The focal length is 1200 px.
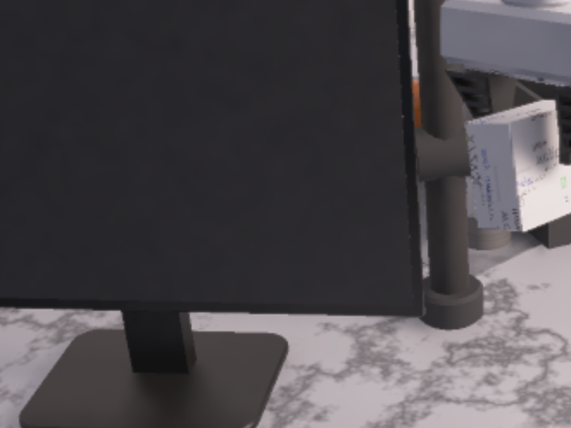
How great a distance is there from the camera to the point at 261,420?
108.4cm

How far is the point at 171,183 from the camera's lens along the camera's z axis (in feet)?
3.446

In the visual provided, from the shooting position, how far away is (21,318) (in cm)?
130.1

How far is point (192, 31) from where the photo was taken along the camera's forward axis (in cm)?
98.5

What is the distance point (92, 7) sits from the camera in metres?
0.996

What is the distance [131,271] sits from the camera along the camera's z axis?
1099mm

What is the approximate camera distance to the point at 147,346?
3.755 feet

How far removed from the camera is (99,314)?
129.1cm

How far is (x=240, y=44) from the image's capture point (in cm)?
98.0
